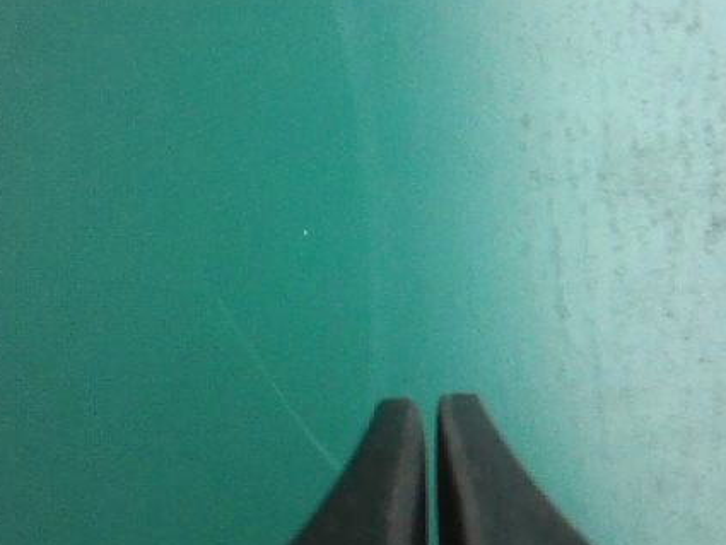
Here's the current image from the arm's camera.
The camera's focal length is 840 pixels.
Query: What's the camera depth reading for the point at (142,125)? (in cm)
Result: 32.6
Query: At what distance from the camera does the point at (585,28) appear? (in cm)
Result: 29.9
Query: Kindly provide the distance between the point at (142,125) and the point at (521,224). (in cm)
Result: 14.8
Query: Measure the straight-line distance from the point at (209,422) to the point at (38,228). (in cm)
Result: 10.0
